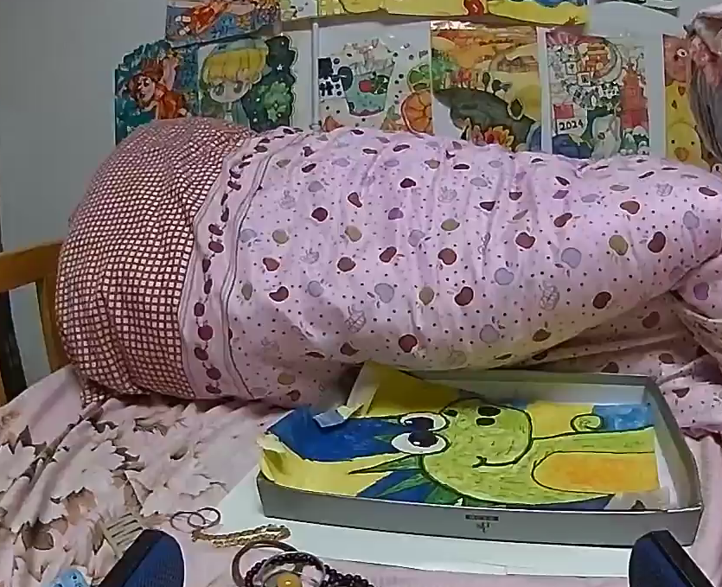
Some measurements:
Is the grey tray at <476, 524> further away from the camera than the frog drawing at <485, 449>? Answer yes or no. No.
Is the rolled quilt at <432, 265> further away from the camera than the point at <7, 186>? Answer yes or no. No.
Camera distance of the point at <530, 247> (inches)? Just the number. 19.2
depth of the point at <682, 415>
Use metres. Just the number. 0.458
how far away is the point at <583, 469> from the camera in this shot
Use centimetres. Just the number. 41.8
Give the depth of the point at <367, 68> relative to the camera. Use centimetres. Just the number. 118.8
